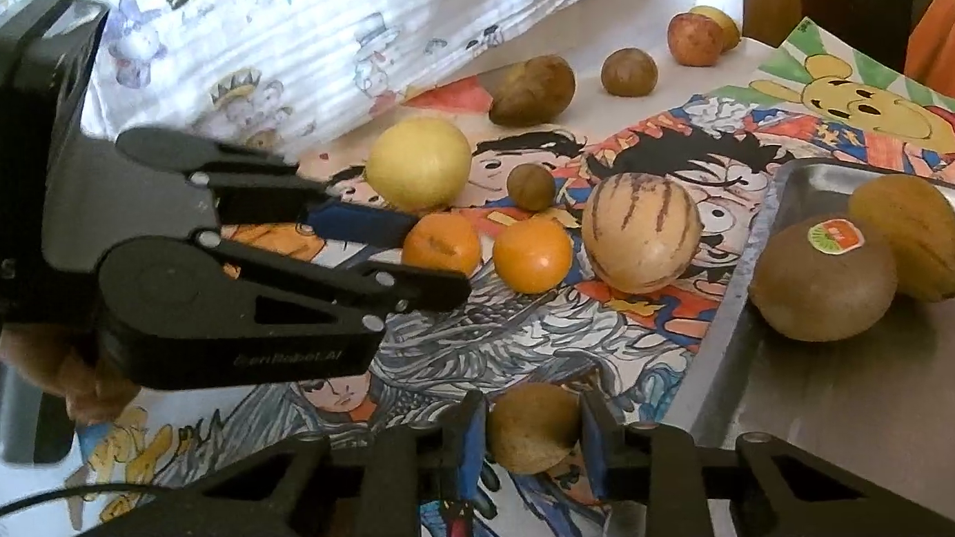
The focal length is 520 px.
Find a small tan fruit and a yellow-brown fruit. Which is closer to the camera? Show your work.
Small tan fruit: at (530, 426), depth ≈ 12.5 cm
Yellow-brown fruit: at (913, 242), depth ≈ 17.3 cm
Compare the depths: 12.5 < 17.3
Closer: small tan fruit
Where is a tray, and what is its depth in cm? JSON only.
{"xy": [733, 281], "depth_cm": 21.0}
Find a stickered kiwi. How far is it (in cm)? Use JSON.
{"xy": [820, 281], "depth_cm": 16.5}
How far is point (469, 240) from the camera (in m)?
0.215
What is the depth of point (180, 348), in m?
0.100
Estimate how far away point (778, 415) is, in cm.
16.7
